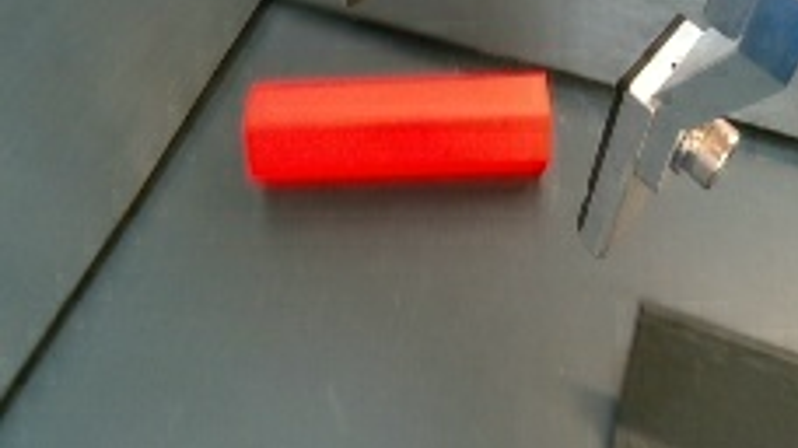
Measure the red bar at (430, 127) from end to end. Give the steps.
Real span ≈ 14.8 cm
Endpoints: (245, 135), (550, 123)
Span in the image = √((550 - 245)² + (135 - 123)²) = 305 px
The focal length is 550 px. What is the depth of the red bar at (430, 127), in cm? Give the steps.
Distance from the camera = focal length · real span / span in the image = 550 · 14.8 / 305 = 26.7 cm
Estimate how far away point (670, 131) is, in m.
0.106
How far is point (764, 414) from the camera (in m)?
0.207
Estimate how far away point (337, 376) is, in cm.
24.2
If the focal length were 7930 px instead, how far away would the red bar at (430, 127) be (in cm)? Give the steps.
Distance from the camera = focal length · real span / span in the image = 7930 · 14.8 / 305 = 384.8 cm
